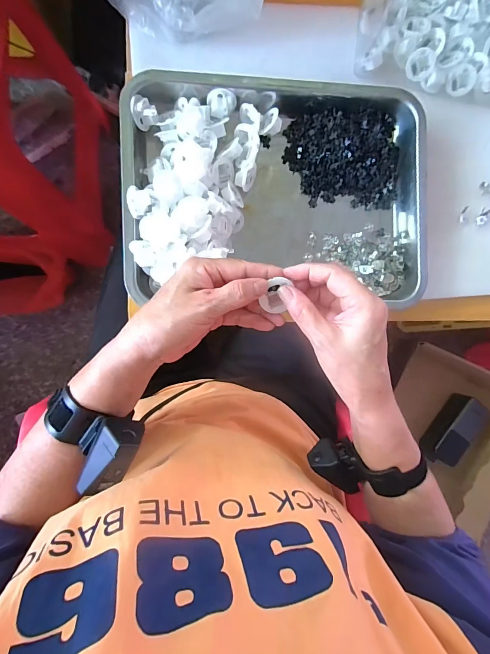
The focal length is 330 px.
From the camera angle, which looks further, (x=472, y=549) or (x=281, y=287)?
(x=472, y=549)

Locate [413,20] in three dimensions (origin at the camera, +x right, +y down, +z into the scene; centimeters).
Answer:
(21.9, -39.7, 43.0)

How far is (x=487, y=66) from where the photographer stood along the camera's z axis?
434 millimetres

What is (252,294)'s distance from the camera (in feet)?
0.947

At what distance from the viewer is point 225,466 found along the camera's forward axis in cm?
30.4

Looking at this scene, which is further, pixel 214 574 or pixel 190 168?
pixel 190 168

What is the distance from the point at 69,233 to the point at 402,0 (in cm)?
74.1

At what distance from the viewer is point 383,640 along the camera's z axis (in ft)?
0.680

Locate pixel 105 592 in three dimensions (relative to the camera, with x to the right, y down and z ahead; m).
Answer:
(-0.082, 0.156, 0.195)

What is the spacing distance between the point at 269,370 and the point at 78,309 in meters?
0.789

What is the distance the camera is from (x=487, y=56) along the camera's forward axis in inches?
17.11

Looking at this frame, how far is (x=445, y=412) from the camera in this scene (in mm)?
690

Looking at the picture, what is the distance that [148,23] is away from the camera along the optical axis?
406 mm

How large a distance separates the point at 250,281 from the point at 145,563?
0.704 ft

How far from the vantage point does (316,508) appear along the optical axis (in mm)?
278

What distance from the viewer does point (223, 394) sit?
435 millimetres

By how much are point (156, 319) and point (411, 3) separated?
53.8cm

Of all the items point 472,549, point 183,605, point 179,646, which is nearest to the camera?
point 179,646

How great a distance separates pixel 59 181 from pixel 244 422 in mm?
982

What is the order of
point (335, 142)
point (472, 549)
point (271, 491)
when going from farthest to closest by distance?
point (335, 142) > point (472, 549) > point (271, 491)

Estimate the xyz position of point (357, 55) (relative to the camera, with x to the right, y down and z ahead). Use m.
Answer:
(0.150, -0.363, 0.444)

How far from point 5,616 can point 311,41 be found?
25.73 inches

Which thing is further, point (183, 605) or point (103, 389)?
point (103, 389)
